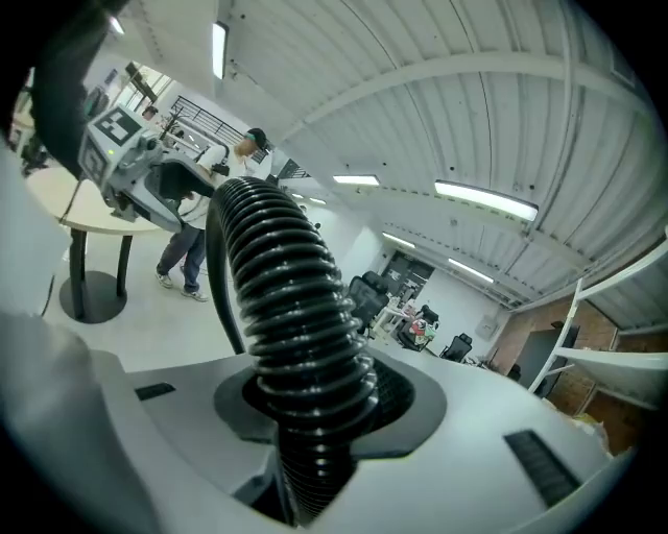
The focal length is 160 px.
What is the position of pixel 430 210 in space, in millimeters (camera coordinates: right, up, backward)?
(2084, 1135, -2879)

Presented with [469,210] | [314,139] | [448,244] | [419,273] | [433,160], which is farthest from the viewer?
[419,273]

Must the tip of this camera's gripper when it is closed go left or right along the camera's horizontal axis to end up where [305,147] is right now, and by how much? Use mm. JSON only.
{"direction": "left", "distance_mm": 598}

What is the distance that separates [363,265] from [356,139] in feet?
11.812

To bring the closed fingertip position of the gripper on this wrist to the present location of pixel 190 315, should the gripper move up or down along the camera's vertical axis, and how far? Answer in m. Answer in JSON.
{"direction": "down", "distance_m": 0.403}

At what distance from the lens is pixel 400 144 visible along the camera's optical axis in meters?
1.860

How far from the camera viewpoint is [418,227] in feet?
13.147

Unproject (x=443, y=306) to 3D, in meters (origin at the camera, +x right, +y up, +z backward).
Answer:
(3.631, -1.341, -4.386)

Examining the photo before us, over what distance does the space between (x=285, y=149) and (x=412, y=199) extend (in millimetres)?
3589

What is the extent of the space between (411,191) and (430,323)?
2.699m

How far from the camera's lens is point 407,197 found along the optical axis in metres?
3.027

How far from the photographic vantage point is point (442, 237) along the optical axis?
11.615 ft

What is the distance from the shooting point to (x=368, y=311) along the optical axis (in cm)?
182.4

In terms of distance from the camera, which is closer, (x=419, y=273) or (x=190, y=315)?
(x=190, y=315)

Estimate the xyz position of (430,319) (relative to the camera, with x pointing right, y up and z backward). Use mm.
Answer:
(2068, -1140, -2854)

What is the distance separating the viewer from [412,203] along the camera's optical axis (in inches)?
122.35

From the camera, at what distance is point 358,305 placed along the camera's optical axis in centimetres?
187.0

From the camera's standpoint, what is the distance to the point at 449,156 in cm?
151.1

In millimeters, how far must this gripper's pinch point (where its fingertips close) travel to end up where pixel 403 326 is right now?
3468

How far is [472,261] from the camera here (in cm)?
326.5

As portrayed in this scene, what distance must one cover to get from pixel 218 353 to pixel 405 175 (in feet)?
11.454

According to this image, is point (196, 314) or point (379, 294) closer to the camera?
point (196, 314)

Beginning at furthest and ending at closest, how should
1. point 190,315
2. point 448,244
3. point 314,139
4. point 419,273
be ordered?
point 419,273, point 448,244, point 314,139, point 190,315

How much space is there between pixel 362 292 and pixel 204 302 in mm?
1784

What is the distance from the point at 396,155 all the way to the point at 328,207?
3630 millimetres

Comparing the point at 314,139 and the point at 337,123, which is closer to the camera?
the point at 337,123

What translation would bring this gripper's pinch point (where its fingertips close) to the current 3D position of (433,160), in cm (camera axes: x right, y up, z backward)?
(144.9, 151.5, -163.3)
